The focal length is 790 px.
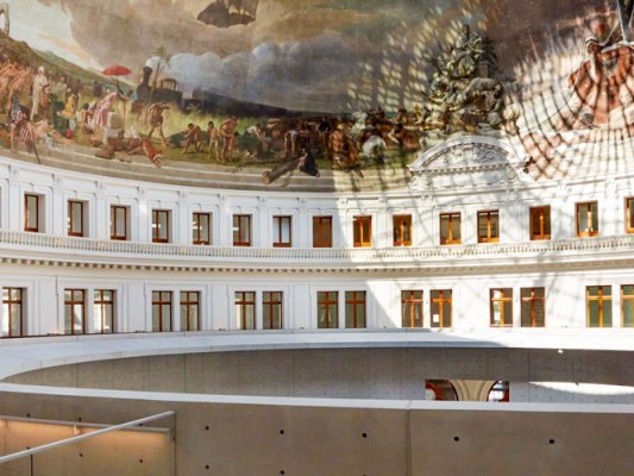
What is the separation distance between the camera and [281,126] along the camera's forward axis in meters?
44.0

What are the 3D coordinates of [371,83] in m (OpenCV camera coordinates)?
(3.05, -8.64, 44.38)

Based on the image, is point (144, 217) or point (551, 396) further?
point (144, 217)

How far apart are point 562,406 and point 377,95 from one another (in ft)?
123

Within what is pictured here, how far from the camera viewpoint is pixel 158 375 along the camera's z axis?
26350mm

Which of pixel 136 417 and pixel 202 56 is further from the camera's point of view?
pixel 202 56

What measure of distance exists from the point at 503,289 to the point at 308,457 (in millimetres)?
35170

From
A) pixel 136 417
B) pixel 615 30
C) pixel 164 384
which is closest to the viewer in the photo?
pixel 136 417

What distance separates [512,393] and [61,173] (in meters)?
22.8

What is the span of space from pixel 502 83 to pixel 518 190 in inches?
225

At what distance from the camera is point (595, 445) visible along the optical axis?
311 inches

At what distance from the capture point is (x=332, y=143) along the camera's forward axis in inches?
1760

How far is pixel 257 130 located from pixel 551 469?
1463 inches

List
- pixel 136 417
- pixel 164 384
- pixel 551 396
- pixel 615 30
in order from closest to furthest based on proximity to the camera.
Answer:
pixel 136 417 < pixel 164 384 < pixel 551 396 < pixel 615 30

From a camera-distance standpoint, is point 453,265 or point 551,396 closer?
point 551,396

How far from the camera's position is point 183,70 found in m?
41.8

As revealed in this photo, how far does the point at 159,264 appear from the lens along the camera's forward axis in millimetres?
39475

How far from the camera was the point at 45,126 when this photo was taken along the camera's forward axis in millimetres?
36039

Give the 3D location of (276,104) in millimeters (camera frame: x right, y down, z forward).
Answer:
(-2280, -7517, 44101)

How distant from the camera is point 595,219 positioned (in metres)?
40.3

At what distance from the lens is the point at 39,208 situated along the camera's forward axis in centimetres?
3654

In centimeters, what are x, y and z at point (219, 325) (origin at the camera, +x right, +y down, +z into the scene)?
(-529, 474, 4237)

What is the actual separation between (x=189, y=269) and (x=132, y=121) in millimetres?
8188
